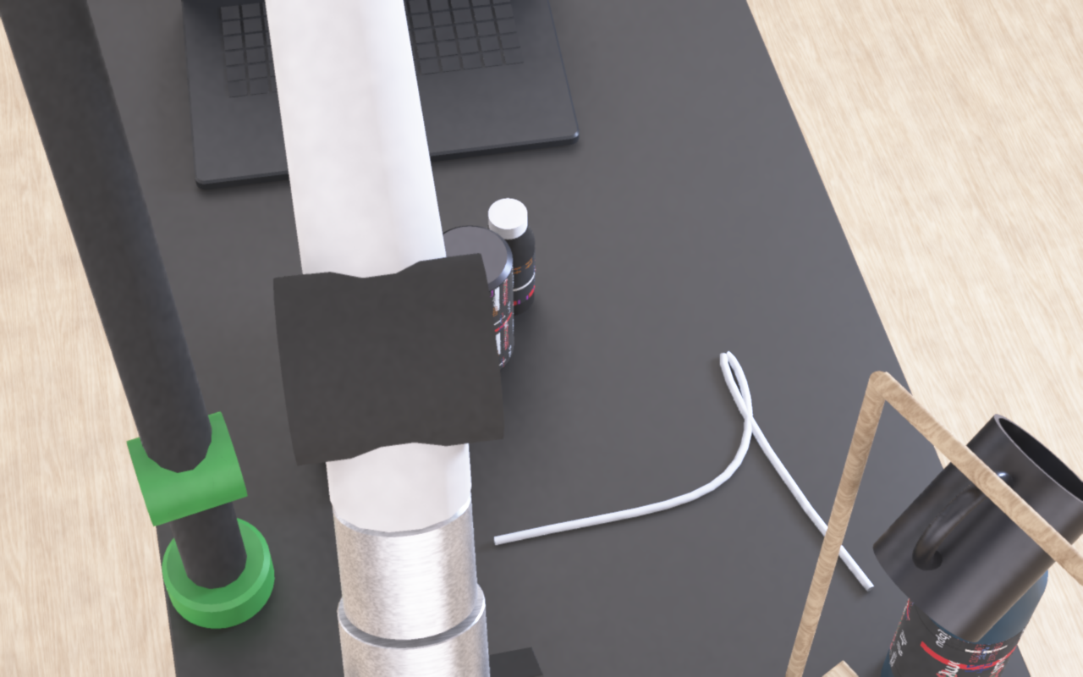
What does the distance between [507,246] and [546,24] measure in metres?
0.356

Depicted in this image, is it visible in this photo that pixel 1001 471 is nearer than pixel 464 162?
Yes

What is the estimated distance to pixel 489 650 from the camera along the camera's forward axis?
131.0 centimetres

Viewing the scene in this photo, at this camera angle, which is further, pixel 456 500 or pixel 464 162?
pixel 464 162

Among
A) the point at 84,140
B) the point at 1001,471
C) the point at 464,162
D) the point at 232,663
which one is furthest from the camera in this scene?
the point at 464,162

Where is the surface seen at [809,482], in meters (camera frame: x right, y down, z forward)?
(0.206, 0.111, 1.391)

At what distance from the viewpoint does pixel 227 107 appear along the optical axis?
1589 millimetres

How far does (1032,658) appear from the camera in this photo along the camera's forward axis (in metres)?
2.317

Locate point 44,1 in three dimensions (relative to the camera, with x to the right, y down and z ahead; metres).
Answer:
(-0.258, -0.175, 0.940)

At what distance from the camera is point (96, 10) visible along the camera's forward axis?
5.483 ft

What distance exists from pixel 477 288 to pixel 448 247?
601 mm

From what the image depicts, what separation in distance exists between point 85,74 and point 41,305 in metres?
1.716

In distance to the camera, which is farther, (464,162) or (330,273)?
(464,162)

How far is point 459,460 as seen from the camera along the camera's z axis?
31.68 inches

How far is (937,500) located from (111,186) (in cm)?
48.7

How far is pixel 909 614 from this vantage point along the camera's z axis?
1197 mm

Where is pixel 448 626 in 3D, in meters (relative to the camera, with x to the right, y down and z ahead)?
(-0.043, 0.132, 0.831)

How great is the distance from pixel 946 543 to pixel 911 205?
190.1 centimetres

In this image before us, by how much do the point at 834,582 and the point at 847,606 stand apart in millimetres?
21

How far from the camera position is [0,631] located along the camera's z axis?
2.331 metres

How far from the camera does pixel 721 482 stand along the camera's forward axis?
1.386 meters

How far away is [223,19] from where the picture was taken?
1648 millimetres

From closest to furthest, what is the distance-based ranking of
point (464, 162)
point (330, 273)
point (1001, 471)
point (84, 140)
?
point (330, 273) < point (1001, 471) < point (84, 140) < point (464, 162)
